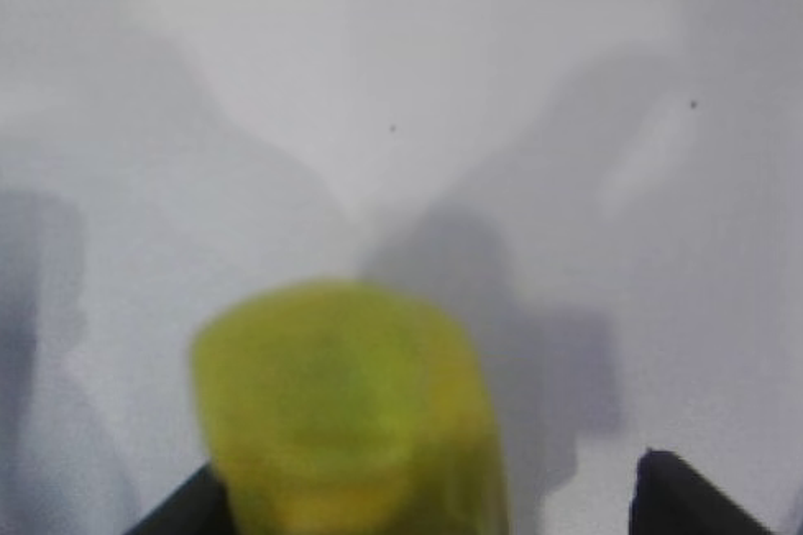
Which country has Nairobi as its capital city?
Kenya

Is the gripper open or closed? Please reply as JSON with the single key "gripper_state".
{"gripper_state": "open"}

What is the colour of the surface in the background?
The background surface is a pale greyish white.

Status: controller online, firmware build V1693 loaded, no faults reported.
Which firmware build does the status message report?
Build V1693

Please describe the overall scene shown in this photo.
A blurry, yellow-green object with a rounded top rises from the lower edge of the view in front of a pale surface. Several soft grey shadows fall across the surface, which also bears a couple of tiny dark specks. Dark shapes are partly visible along the bottom edge.

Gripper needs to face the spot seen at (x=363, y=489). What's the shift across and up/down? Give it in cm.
left by 1.0 cm, then up by 1.4 cm

